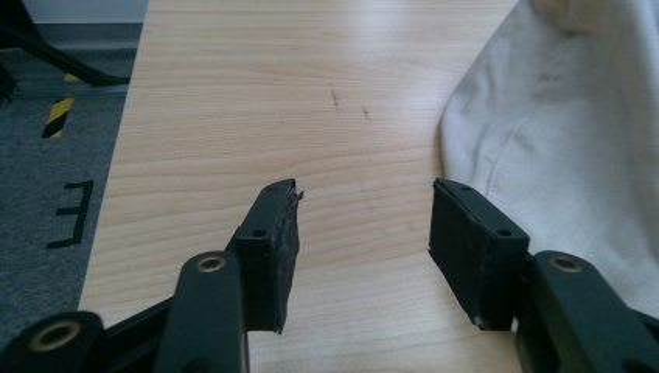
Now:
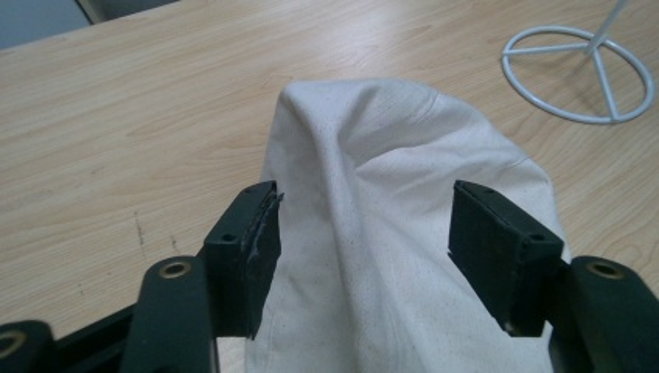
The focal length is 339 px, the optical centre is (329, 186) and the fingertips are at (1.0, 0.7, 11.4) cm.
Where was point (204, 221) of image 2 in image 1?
[393, 105]
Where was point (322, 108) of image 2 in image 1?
out of view
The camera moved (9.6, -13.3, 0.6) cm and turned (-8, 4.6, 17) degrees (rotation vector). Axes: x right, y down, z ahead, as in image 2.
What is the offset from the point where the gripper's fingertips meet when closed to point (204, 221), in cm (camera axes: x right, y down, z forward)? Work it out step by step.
Match in image 1: (393, 105)
Lens distortion: small
With the camera's turn undone = (393, 105) rotated by (8, -4.6, -17) degrees = (333, 43)
Parallax in y = 43 - 221 = -178 px
Pixels from centre = 43 - 186 = -143 px
Depth = (focal length * move down - pixels from centre * move ahead) / parallax = (339 * (-13.3) - (-143) * 0.6) / (-178) = (-4508.7 - (-85.8)) / (-178) = -4422.9 / (-178) = 24.8 cm
Right of the camera = (x - centre x) * depth / focal length = (204 - 329) * 24.8 / 339 = -9.1 cm
Down from the camera = (y - centre y) * depth / focal length = (221 - 186) * 24.8 / 339 = 2.6 cm
From the fingertips = (right, down, depth) - fingertips = (-9.1, 2.6, 24.8) - (1.0, 0.7, 11.4) = (-10.1, 1.9, 13.4) cm
Between the fingers? no
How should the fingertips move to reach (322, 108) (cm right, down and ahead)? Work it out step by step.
Match in image 1: out of view, so can't triangulate
Estimated depth ≈ 15.8 cm
Right of the camera = (x - centre x) * depth / focal length = (322 - 329) * 15.8 / 339 = -0.3 cm
Down from the camera = (y - centre y) * depth / focal length = (108 - 186) * 15.8 / 339 = -3.6 cm
From the fingertips = (right, down, depth) - fingertips = (-0.3, -3.6, 15.8) - (1.0, 0.7, 11.4) = (-1.3, -4.3, 4.4) cm
Between the fingers? no
